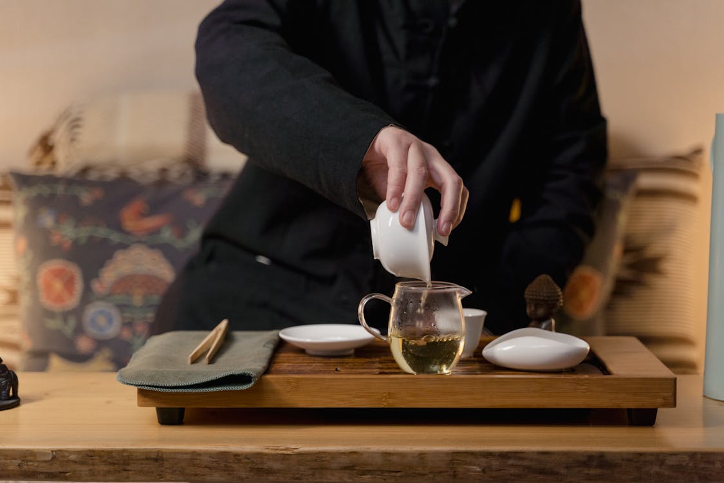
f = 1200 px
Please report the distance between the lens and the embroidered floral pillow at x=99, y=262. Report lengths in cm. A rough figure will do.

~201 cm

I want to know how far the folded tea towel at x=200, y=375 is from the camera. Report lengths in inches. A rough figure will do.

~45 in

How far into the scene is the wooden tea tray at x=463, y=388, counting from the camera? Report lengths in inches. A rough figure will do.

~45 in

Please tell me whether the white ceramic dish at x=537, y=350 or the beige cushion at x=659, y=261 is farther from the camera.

The beige cushion

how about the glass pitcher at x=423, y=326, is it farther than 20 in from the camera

Yes

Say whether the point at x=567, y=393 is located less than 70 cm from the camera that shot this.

No

